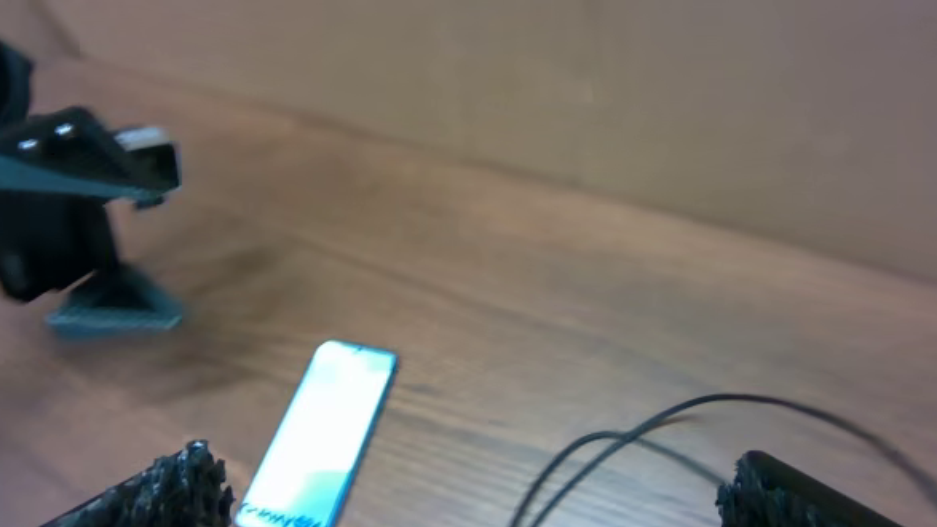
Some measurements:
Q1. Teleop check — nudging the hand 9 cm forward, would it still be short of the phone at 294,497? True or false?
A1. True

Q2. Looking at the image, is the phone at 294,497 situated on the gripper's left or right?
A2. left

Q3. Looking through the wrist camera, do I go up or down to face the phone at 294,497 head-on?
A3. down

